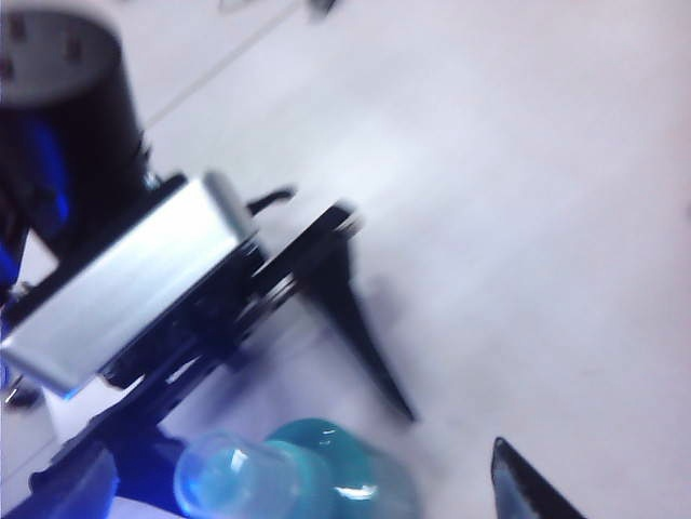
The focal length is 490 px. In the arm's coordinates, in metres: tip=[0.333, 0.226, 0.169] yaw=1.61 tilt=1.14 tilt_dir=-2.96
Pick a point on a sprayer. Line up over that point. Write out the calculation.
Sprayer: at (351, 476)
Going straight down, the gripper lands at: (432, 517)
Error right in the image ≈ -0.012 m
Error up in the image ≈ 0.004 m
Image right, in the arm's axes = (cos(yaw), sin(yaw)) = (cos(1.61), sin(1.61)) = (-0.039, 0.999)
Image up, in the arm's axes = (-sin(yaw), cos(yaw)) = (-0.999, -0.039)
Move = error right · image right + error up · image up = -0.012 · (-0.039, 0.999) + 0.004 · (-0.999, -0.039) = (-0.004, -0.012) m
New position = tip + move = (0.333, 0.226) + (-0.004, -0.012) = (0.329, 0.214) m
Length of the move = √((-0.004)² + (-0.012)²) = 0.013 m
Lined up already (within 0.02 m)? 0.013 < 0.02, so yes
